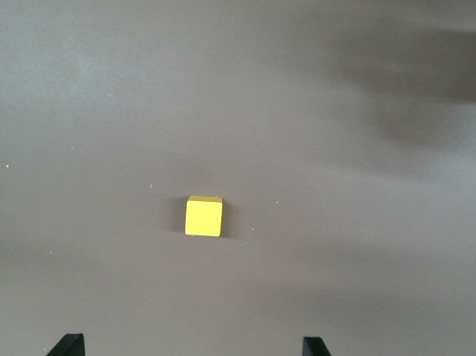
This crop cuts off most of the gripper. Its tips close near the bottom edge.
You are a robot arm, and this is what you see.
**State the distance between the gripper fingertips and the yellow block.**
Around 14.0 inches.

